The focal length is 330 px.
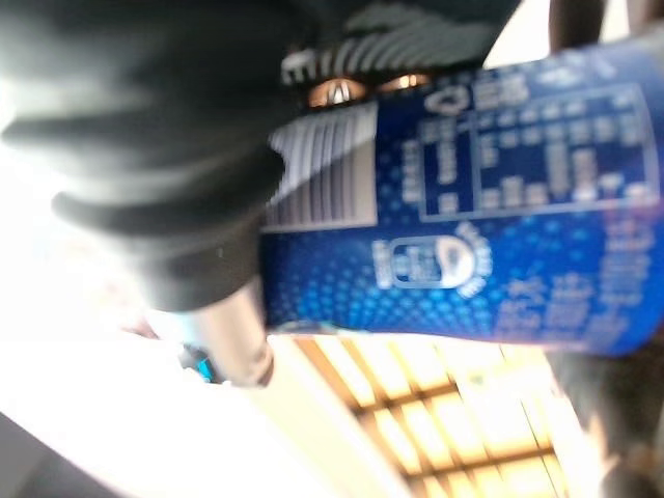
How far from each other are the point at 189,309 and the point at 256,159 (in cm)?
4.1

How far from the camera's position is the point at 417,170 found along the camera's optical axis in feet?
0.260

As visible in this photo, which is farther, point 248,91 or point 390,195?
point 390,195

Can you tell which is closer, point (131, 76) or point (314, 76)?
point (131, 76)

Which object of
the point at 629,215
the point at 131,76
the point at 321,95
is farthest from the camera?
the point at 321,95

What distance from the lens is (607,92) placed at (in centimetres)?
6.8

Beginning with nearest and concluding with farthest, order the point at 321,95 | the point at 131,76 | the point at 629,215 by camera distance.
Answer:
the point at 131,76, the point at 629,215, the point at 321,95

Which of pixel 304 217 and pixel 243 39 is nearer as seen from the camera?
pixel 243 39

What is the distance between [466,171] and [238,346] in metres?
0.073

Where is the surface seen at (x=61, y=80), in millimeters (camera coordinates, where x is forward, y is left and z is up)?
(45, 35, 26)

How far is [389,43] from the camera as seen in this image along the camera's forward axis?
6.9 cm

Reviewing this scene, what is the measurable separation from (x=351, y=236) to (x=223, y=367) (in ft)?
0.176

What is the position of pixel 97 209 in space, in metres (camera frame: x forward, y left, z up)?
(0.070, 0.047, 0.012)

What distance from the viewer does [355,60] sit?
2.91 inches

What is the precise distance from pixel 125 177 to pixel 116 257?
0.024m

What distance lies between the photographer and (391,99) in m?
0.083

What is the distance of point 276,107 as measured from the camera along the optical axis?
0.064 metres

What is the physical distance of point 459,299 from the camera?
0.082 meters

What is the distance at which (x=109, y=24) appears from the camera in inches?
1.61

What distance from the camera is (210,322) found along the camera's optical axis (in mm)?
84

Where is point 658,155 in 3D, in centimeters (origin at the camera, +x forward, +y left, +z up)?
(6.4, -6.8, 2.2)

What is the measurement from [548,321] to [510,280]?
0.014 metres

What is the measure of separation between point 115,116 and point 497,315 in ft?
0.290
